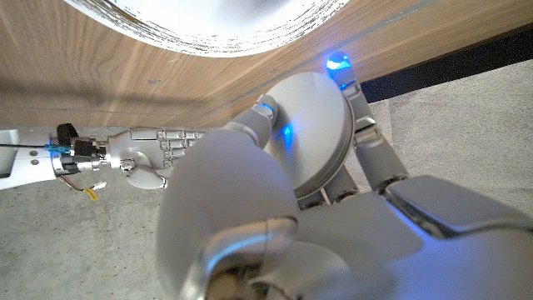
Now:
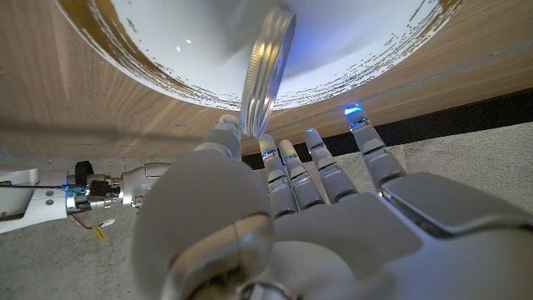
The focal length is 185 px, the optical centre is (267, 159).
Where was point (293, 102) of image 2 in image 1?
[265, 45]
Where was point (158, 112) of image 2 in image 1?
[124, 63]
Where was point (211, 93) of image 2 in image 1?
[171, 33]
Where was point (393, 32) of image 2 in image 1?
out of view
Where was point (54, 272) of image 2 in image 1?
[54, 238]
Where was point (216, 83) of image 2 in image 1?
[173, 19]
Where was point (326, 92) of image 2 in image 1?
[297, 30]
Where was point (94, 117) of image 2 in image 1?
[56, 71]
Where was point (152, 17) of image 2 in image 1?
out of view
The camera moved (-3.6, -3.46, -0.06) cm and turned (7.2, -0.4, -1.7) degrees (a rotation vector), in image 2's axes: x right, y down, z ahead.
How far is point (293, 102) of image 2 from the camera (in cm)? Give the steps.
Match in image 1: (265, 45)
Lens distortion: small, but non-square pixels can throw off triangulation
Estimated depth ≈ 27.0 cm
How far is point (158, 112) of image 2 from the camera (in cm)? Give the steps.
Match in image 1: (124, 63)
Lens distortion: small, but non-square pixels can throw off triangulation
Estimated depth ≈ 29.4 cm
